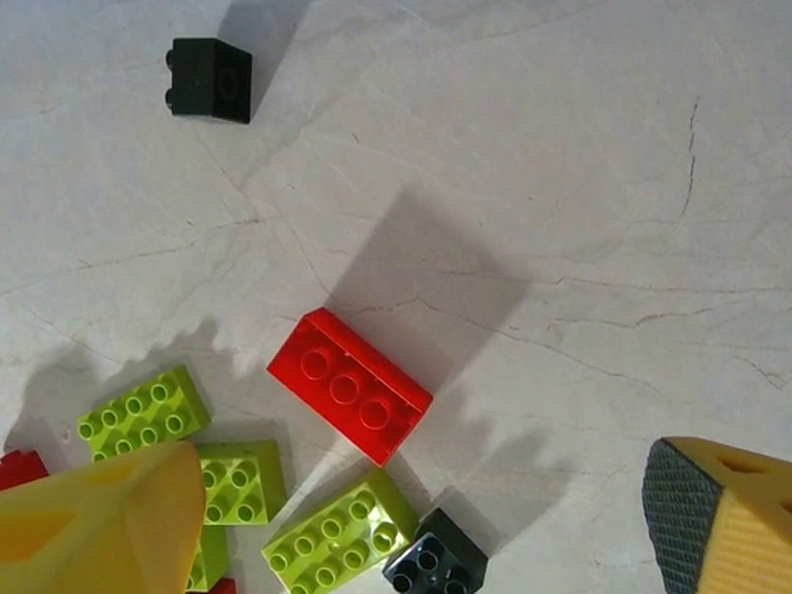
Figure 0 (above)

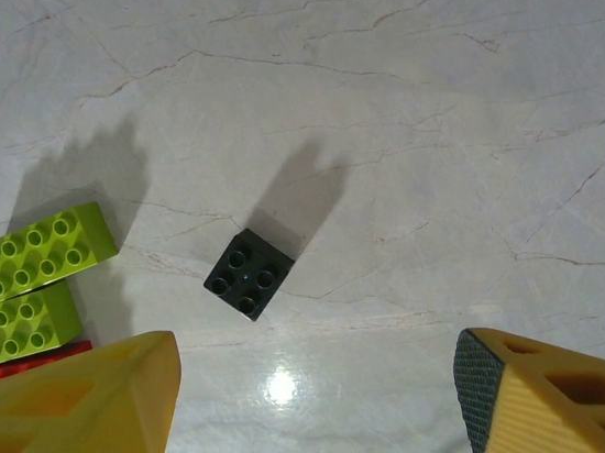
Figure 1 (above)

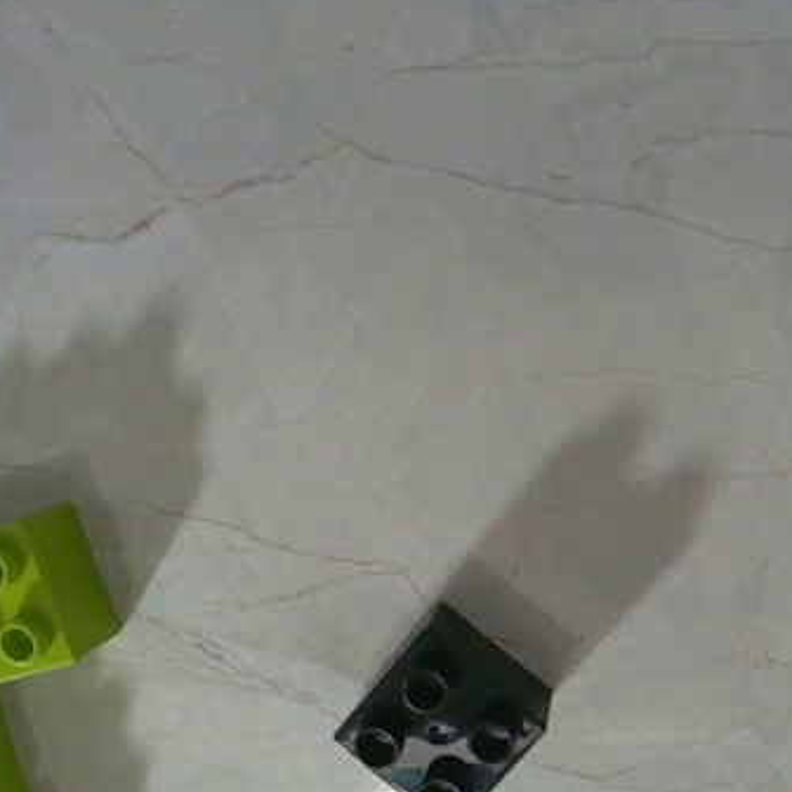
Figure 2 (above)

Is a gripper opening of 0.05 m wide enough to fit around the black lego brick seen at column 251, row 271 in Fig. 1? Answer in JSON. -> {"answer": true}
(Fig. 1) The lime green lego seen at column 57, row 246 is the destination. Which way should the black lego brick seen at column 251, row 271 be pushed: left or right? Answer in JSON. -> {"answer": "left"}
